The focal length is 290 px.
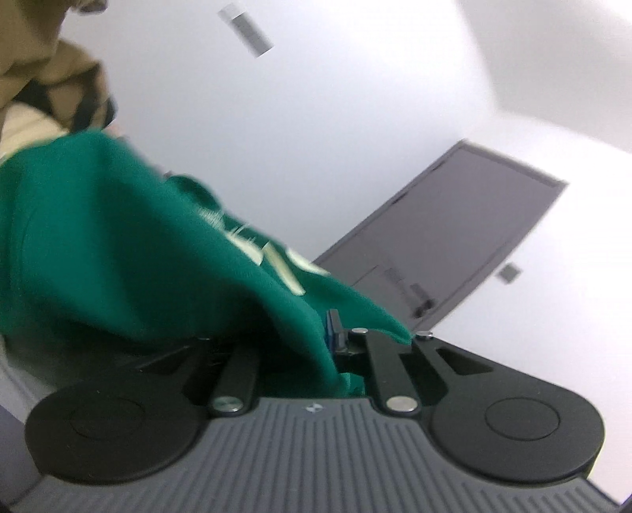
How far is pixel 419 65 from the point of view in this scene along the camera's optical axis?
5.060 ft

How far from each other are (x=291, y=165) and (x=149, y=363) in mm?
1685

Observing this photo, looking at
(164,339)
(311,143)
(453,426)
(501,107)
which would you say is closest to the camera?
(453,426)

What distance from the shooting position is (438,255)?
1522 millimetres

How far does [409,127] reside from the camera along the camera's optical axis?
1.766 meters

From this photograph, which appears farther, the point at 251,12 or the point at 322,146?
the point at 322,146

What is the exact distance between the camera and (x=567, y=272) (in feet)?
3.531

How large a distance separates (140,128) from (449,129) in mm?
2018

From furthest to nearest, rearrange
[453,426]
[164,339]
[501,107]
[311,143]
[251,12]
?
[501,107]
[311,143]
[251,12]
[164,339]
[453,426]

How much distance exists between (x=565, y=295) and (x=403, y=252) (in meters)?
0.954

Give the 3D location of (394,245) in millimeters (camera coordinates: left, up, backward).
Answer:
(-449, 49, -1734)

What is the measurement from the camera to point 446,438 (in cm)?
4.7

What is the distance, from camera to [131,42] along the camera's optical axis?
3.161ft

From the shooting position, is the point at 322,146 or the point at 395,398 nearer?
the point at 395,398

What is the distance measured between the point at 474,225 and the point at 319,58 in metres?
1.277

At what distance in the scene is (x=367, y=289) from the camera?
165.2cm

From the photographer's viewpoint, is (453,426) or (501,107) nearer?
(453,426)

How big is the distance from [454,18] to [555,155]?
1195mm

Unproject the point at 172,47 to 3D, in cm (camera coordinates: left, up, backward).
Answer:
(74.6, 104.8, -107.3)

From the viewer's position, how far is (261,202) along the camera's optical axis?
5.642 ft

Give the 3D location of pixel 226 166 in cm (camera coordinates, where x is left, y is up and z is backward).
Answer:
(51.7, 48.6, -153.4)

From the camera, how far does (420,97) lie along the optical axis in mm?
1670

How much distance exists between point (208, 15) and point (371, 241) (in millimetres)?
1659
